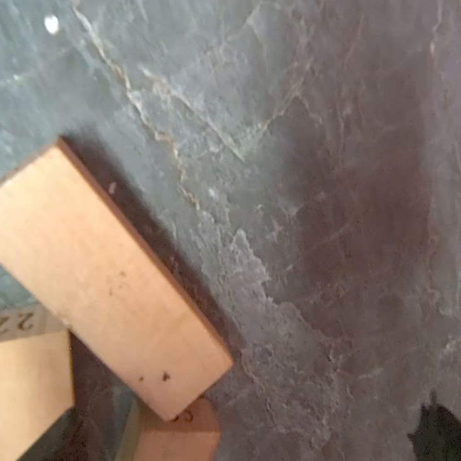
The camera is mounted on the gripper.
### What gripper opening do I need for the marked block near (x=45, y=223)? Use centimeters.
2.6 cm.

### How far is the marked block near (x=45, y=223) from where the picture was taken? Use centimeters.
9.3 cm.

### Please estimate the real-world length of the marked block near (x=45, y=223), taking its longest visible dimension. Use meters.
0.075 m.

